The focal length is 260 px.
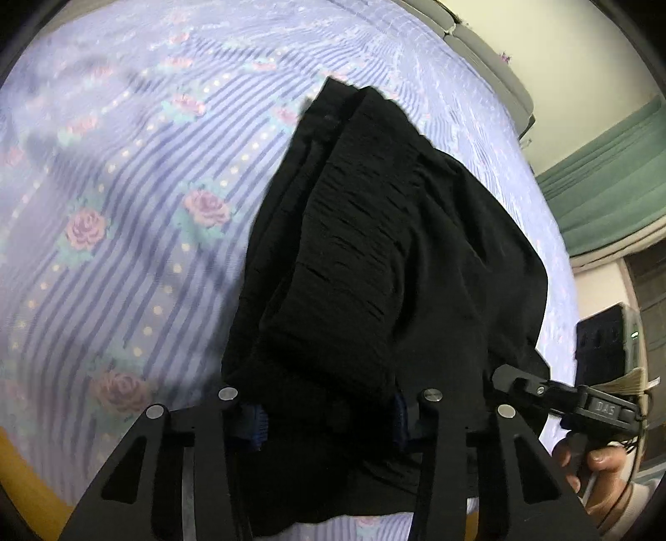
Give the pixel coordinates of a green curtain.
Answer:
[604,187]

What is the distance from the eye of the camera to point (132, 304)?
0.242 ft

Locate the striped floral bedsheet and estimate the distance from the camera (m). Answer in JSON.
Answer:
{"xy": [125, 187], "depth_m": 0.079}

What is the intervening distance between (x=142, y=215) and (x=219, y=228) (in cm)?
3.5

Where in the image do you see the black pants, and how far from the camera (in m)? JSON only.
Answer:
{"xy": [375, 258], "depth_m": 0.108}

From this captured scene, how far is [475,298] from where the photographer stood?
16.8cm

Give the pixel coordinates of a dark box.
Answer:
(604, 337)

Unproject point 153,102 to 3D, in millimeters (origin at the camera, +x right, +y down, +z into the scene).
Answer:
(-100, -103, 91)

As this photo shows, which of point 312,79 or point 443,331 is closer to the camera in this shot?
point 443,331

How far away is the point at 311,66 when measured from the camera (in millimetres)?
166

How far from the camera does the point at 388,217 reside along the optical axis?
0.12 m

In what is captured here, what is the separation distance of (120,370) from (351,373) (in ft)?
0.28

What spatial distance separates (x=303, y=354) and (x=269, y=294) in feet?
0.10

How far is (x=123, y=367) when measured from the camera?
0.217 feet

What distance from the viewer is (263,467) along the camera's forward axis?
7.6cm

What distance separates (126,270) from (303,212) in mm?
81

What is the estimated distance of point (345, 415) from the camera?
3.40 inches

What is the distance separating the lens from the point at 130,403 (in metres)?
0.07

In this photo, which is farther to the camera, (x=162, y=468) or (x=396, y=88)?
(x=396, y=88)

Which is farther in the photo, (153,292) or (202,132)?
(202,132)

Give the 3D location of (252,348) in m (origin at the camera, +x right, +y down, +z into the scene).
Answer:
(-0.029, 0.025, 0.091)
